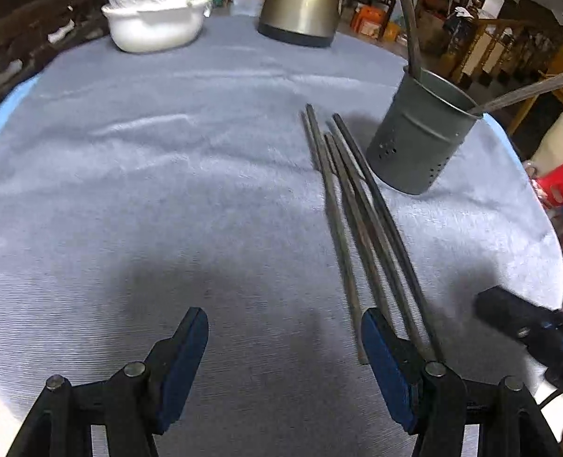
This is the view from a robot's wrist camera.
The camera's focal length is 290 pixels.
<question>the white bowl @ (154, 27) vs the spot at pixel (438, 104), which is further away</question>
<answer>The white bowl @ (154, 27)</answer>
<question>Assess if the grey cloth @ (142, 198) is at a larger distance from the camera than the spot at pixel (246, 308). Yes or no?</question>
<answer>Yes</answer>
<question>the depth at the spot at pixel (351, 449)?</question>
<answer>11.9cm</answer>
